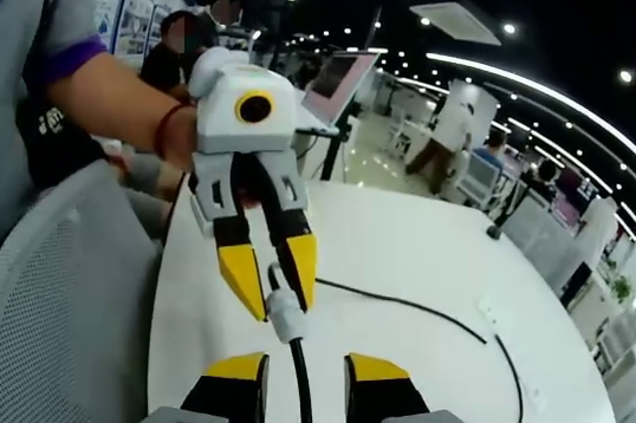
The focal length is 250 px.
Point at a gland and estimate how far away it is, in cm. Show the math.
Location: (286, 319)
Edges: (273, 290), (297, 338)
Size in pixels = sqrt((297 - 273)**2 + (338 - 290)**2) = 54 px
True size ~ 3.2 cm
Depth = focal length * true size / size in pixels = 250 * 3.2 / 54 = 14.8 cm
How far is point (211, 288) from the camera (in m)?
0.32
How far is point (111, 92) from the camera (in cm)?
18.6
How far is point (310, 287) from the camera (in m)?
0.16
